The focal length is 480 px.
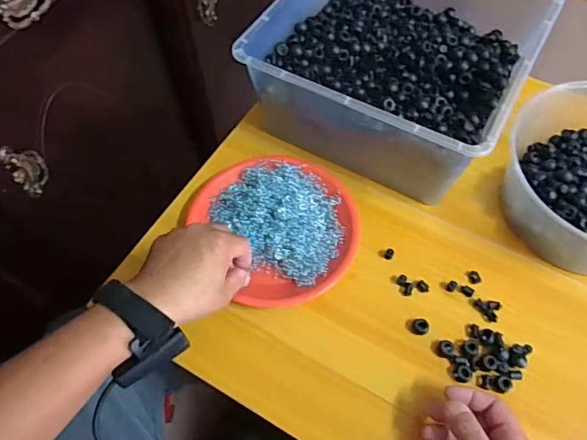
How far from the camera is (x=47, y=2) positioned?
500 mm

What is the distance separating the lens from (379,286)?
1.768 ft

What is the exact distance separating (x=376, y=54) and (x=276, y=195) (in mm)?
231

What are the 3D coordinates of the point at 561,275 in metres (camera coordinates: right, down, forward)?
(0.299, 0.062, 0.535)

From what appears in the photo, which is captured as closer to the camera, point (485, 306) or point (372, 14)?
point (485, 306)

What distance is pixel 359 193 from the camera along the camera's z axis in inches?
23.13

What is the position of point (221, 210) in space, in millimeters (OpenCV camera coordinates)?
(-85, -11, 567)

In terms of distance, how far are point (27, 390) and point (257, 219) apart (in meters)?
0.28

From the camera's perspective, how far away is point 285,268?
0.55 meters

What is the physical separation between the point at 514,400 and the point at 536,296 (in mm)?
117

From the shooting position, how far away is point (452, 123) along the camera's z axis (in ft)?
1.79

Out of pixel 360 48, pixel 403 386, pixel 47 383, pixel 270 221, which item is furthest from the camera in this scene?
pixel 360 48

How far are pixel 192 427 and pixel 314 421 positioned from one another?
51.9 centimetres

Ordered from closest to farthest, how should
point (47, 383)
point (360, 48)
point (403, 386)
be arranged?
point (47, 383) < point (403, 386) < point (360, 48)

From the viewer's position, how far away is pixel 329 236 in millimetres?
553

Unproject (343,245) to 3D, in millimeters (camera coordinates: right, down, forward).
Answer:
(58, 29, 550)

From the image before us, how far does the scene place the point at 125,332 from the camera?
386 mm

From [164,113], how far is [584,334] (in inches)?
27.49

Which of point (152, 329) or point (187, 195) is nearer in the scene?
point (152, 329)

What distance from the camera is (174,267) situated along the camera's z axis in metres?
0.42

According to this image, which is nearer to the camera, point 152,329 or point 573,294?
point 152,329

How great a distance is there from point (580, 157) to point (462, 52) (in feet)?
0.63

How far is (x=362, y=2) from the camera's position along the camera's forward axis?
66.3 centimetres
